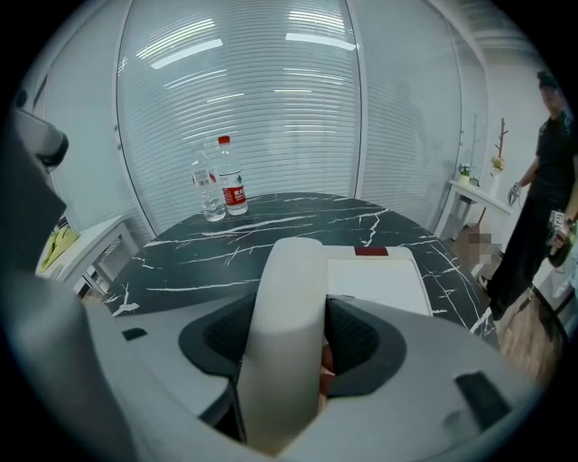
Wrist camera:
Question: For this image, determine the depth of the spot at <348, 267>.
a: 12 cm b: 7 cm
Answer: a

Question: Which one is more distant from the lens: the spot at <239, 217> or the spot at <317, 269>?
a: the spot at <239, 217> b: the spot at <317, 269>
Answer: a

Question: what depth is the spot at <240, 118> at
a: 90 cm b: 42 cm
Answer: b

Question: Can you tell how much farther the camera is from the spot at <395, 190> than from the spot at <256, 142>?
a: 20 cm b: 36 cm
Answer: a

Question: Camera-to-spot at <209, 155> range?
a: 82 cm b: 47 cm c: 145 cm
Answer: b

